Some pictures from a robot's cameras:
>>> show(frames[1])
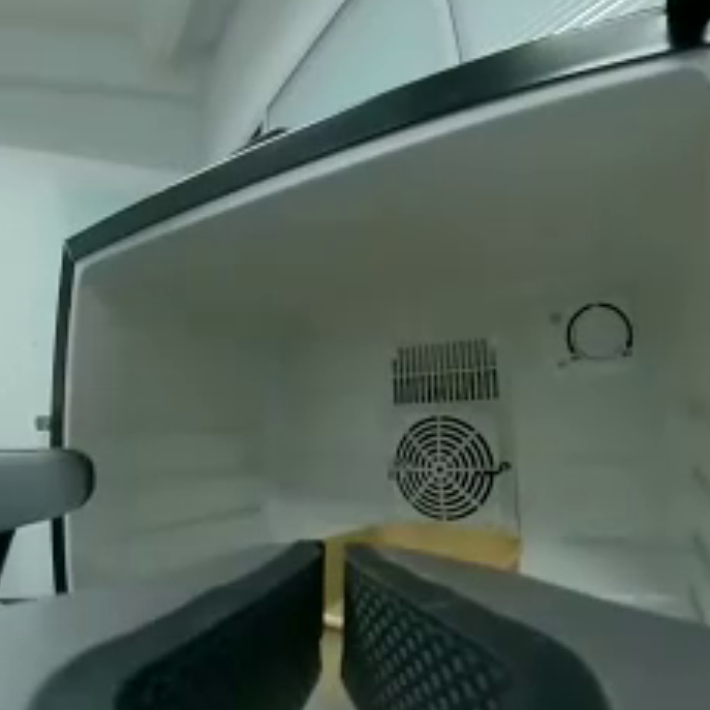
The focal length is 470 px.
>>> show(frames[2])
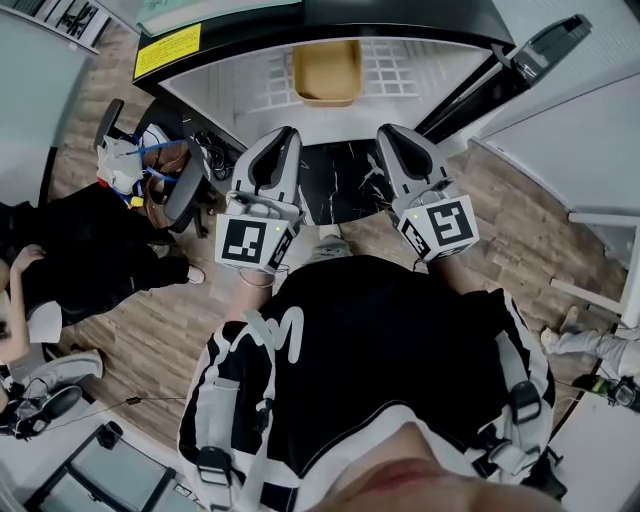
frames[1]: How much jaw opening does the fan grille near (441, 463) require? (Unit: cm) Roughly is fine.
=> 8 centimeters
